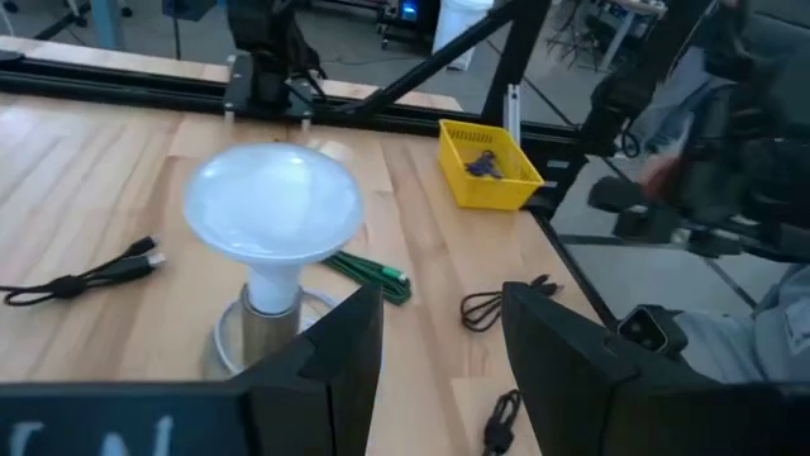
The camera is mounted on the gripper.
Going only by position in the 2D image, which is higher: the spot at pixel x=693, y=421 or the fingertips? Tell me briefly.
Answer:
The fingertips are higher in the 2D image.
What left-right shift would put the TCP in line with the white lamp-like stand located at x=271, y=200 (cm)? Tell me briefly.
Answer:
It's 8.2 centimetres to the left.
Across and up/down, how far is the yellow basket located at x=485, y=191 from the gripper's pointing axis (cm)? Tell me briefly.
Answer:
Go 8.7 centimetres to the right and 7.7 centimetres down.
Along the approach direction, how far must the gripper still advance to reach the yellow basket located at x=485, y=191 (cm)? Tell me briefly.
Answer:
Around 41.9 centimetres to go.
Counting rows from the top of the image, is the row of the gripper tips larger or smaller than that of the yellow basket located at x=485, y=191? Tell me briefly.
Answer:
The row number is larger for the gripper tips.
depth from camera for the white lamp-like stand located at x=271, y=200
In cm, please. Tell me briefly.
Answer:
It's 21.3 centimetres away.
